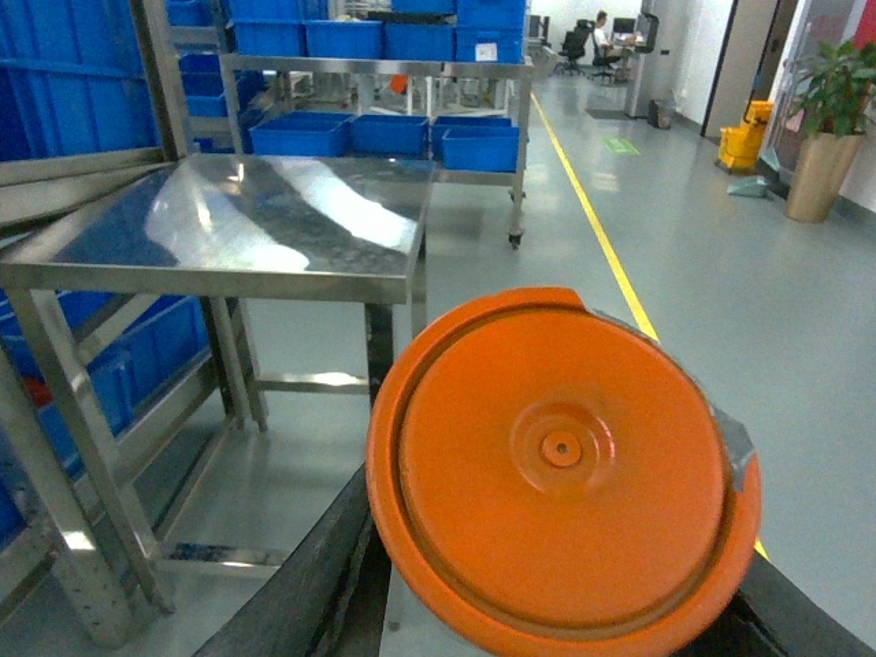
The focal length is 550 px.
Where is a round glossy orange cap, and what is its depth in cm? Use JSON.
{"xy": [563, 472], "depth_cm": 6.7}
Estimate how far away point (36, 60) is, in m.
0.866
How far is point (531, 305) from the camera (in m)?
0.069
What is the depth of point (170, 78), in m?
1.092
